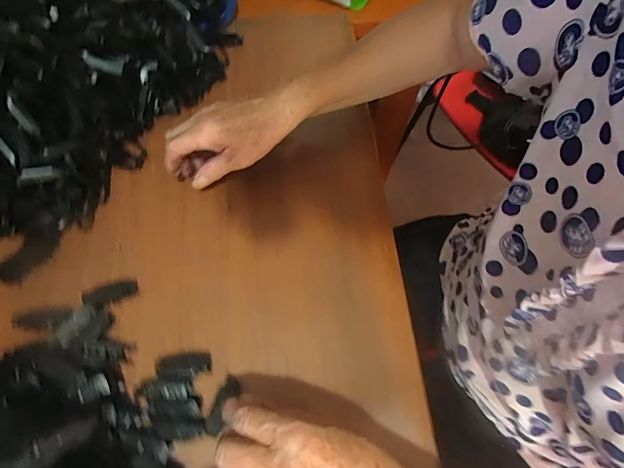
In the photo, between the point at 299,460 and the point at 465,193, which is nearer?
the point at 299,460

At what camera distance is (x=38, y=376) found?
0.32 meters

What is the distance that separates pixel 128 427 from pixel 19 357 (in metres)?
0.12

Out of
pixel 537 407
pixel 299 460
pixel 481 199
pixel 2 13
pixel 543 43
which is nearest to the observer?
pixel 299 460

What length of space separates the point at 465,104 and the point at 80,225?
89.8 cm

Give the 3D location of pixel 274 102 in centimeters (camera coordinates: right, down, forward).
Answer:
(-3.6, -12.7, 36.4)

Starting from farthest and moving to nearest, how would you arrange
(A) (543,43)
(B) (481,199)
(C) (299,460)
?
(B) (481,199)
(A) (543,43)
(C) (299,460)

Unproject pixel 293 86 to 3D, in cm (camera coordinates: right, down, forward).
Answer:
(-1.8, -14.3, 36.7)

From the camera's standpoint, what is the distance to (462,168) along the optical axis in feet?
3.81

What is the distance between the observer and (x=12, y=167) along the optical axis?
407mm

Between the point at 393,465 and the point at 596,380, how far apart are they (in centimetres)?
15.1

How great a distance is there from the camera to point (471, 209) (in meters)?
1.14

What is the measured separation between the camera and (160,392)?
33.1 cm

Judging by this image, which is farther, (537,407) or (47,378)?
(537,407)

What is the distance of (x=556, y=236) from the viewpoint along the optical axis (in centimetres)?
28.6

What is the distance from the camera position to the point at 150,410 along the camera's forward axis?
1.069 ft

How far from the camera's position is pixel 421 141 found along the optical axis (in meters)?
1.18

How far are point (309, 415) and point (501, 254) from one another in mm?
230

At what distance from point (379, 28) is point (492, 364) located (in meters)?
0.35

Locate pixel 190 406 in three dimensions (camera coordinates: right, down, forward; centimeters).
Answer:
(-10.7, 15.1, 32.9)

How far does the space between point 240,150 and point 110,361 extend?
23.0 cm

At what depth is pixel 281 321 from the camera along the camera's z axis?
0.38 metres
